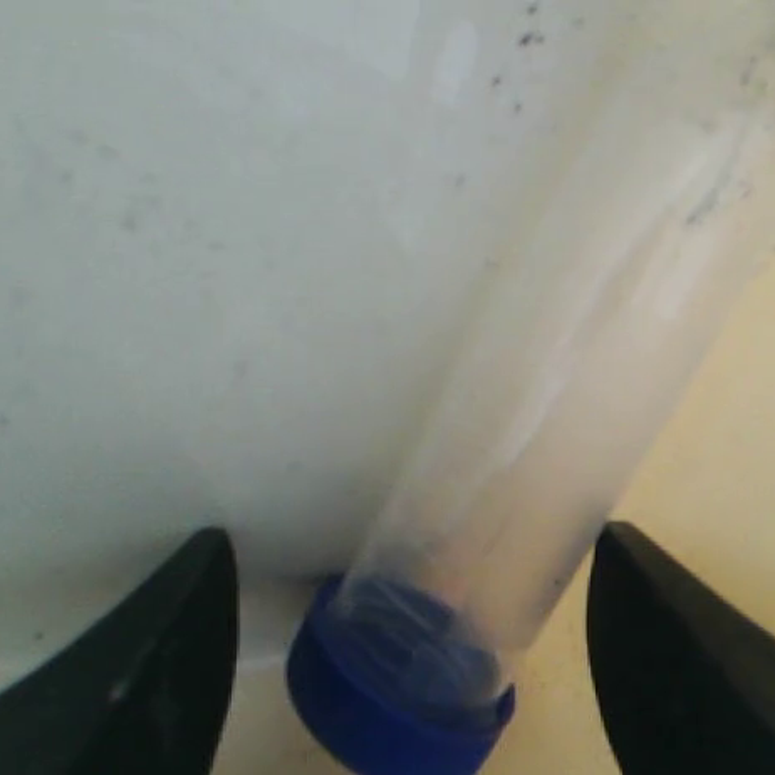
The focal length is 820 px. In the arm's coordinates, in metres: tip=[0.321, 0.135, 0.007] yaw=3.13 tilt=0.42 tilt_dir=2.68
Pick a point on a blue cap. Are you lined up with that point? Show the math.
Blue cap: at (390, 713)
Spot straight below the gripper: (408, 586)
Gap right in the picture ≈ -0.009 m
Gap up in the picture ≈ -0.004 m
Picture right, in the arm's axes = (cos(yaw), sin(yaw)) = (cos(3.13), sin(3.13)) = (-1.000, 0.012)
Picture up, in the arm's axes = (-sin(yaw), cos(yaw)) = (-0.012, -1.000)
Move = gap right × picture right + gap up × picture up = -0.009 × (-1.000, 0.012) + (-0.004) × (-0.012, -1.000) = (0.009, 0.004) m
New position = tip + move = (0.321, 0.135) + (0.009, 0.004) = (0.330, 0.139) m
Distance to move = √(0.009² + 0.004²) = 0.010 m
Lined up (within 0.02 m)? 0.010 < 0.02, so yes
